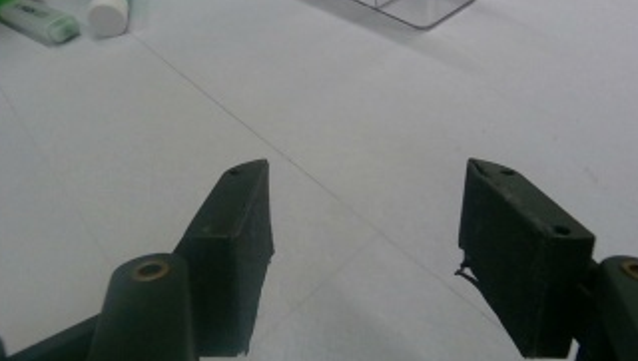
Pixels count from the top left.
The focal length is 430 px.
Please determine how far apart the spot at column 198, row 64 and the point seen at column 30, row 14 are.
15.6 cm
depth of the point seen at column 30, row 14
32.7 cm
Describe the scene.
Two dark gripper fingers are held open above a pale surface marked with thin lines. At the top left are a translucent green-and-clear object and a white cylindrical object, both cut off by the frame. Part of a clear plastic container shows at the top edge, right of center.
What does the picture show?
An open black gripper over a mostly empty whitish surface, with a few partly visible objects along the top edge.
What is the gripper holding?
Nothing; its jaws are open and empty.
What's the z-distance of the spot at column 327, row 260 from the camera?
17.8 cm
